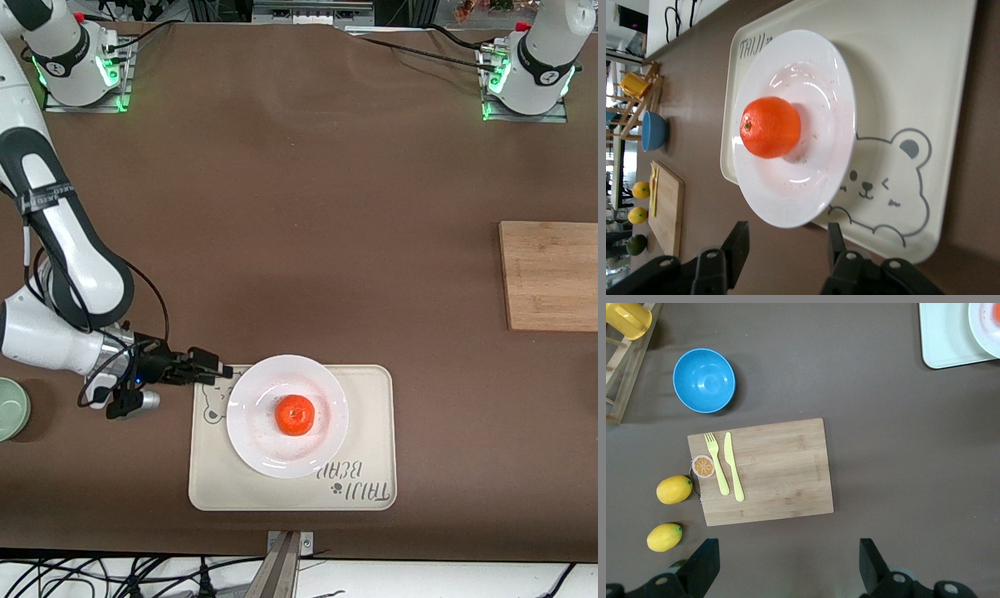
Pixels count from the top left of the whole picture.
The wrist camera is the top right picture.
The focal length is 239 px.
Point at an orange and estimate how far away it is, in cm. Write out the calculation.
Location: (769, 126)
Edge pixels: (770, 96), (770, 158)
Apparent size = 158 - 96 = 62 px
Real size ≈ 7.1 cm
Depth = focal length · real size / apparent size = 239 · 7.1 / 62 = 27.4 cm
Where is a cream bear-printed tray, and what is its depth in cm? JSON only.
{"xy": [901, 92], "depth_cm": 21.0}
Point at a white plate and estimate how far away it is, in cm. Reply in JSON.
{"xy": [815, 74], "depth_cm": 26.5}
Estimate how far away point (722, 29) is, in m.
0.501
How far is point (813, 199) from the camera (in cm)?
26.0
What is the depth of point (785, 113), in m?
0.267
